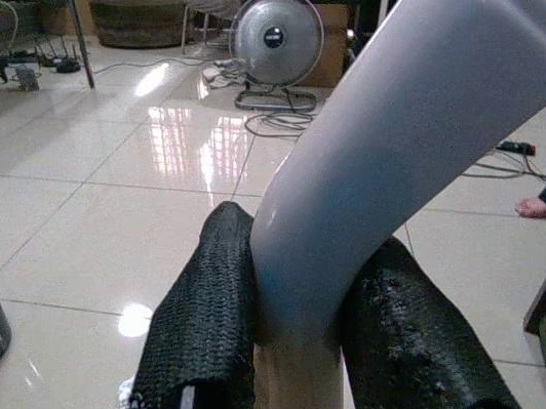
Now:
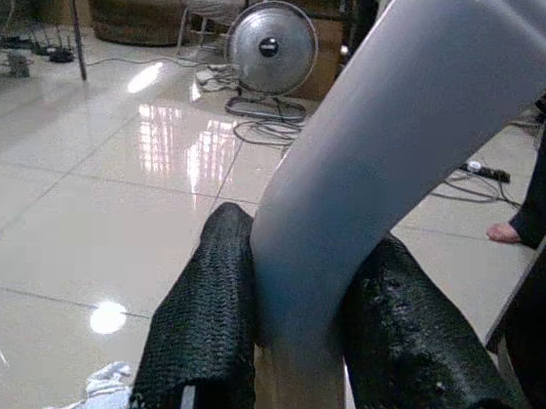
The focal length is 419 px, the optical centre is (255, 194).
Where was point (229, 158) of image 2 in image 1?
[242, 153]
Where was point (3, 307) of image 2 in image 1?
[31, 320]
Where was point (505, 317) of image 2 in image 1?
[544, 296]
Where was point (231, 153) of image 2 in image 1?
[244, 148]
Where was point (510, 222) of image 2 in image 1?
[540, 196]
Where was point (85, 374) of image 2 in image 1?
[117, 383]
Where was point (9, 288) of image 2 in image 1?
[36, 301]
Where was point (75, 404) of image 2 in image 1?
out of view
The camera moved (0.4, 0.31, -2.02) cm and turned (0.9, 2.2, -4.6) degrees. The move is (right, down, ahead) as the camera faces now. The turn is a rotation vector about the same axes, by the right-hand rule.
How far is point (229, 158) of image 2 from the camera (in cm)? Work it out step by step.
In image 1: (242, 153)
Lens distortion: small
Without the rotation = (242, 153) rotated by (-0.9, -2.2, 4.6) degrees = (229, 158)
Disparity in x = 229 − 229 = 0 px, too small to triangulate
Depth ≈ 152.0 cm
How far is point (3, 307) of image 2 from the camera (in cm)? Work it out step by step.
In image 1: (31, 320)
Lens distortion: small
Without the rotation = (31, 320) rotated by (-0.9, -2.2, 4.6) degrees = (-1, 311)
Disparity in x = -1 − 3 = -4 px, too small to triangulate
Depth ≈ 86.5 cm
